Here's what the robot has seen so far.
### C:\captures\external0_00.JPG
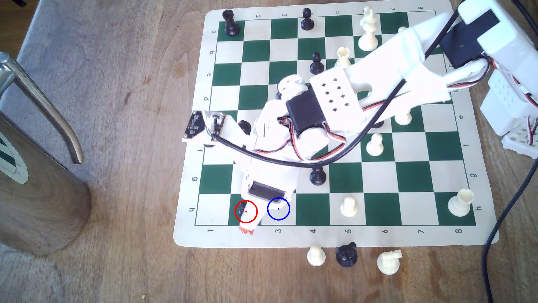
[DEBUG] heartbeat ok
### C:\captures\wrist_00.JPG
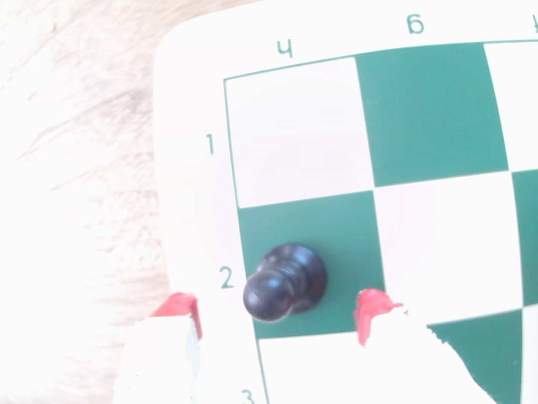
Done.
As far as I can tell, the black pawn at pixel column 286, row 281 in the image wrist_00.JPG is 9.8 centimetres from the camera.
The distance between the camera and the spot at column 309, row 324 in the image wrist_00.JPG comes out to 12.2 centimetres.
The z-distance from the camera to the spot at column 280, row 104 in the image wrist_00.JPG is 12.5 centimetres.
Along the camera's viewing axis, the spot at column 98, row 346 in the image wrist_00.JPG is 14.2 centimetres out.
